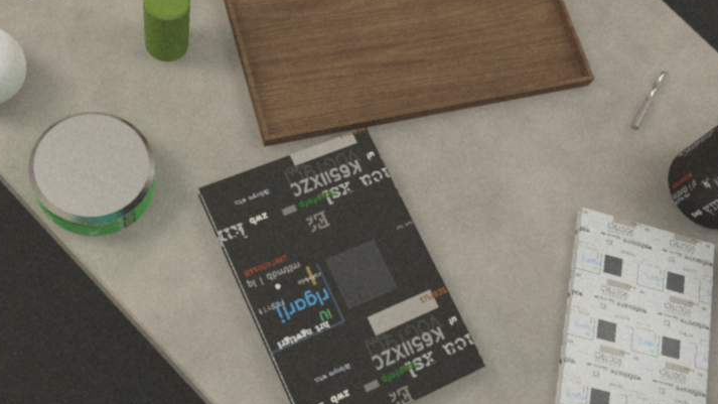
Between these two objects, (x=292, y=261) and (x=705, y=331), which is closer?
(x=292, y=261)

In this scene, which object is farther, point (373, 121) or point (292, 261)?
point (373, 121)

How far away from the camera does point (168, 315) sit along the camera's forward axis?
2.036ft

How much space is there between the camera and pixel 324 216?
0.654 metres

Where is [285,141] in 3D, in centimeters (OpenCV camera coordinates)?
(-5.7, -4.7, 68.2)

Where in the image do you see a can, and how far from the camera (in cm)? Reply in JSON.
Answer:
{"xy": [93, 173], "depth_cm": 60.9}

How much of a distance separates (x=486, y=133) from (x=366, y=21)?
5.41 inches

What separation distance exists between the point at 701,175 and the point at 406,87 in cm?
24.4

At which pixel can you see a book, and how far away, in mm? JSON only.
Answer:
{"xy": [636, 333], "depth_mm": 678}

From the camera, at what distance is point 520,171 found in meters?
0.718

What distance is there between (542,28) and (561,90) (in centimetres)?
6.0

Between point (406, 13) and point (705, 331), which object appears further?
point (406, 13)

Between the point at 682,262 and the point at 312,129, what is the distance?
31.7 cm

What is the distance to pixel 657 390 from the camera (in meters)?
0.665

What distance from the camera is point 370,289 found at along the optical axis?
0.641 meters

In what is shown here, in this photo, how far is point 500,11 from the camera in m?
0.765

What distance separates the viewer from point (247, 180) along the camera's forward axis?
0.651 metres

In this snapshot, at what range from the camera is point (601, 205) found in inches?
28.43

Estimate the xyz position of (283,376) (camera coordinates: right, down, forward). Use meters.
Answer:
(-0.052, 0.121, 0.607)
